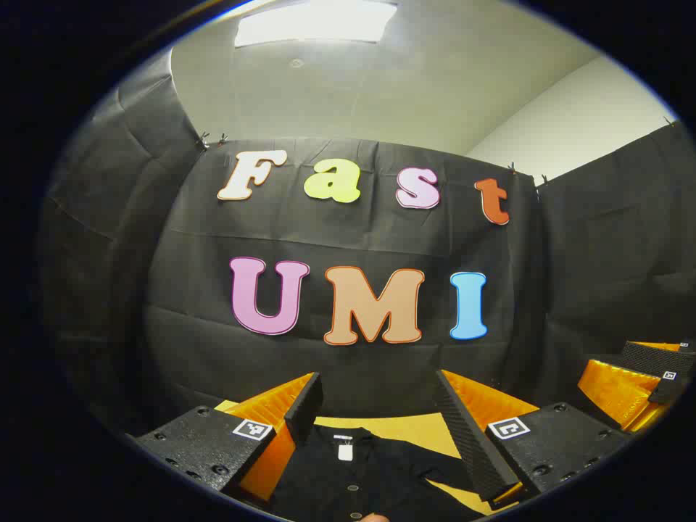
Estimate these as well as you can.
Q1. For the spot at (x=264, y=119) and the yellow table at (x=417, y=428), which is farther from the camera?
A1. spot at (x=264, y=119)

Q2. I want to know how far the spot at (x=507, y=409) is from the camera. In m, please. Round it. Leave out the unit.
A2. 0.07

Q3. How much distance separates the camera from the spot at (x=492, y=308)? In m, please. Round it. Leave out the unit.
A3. 0.69

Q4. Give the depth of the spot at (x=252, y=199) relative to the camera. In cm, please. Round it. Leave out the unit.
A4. 87

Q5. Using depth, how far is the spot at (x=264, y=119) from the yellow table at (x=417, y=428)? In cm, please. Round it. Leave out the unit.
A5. 296

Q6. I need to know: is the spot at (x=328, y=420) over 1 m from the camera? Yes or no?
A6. no

